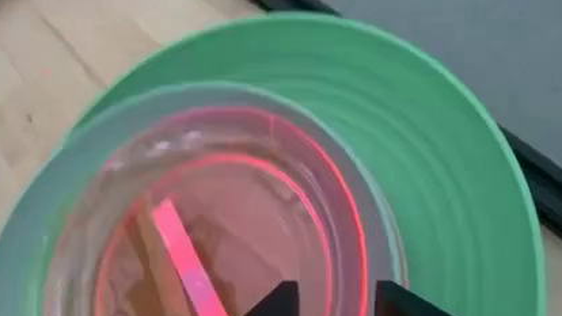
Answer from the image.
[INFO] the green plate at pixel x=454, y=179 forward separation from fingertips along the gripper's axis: 6.8 cm
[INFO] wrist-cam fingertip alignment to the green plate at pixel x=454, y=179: 5.2 cm to the right, 1.2 cm up
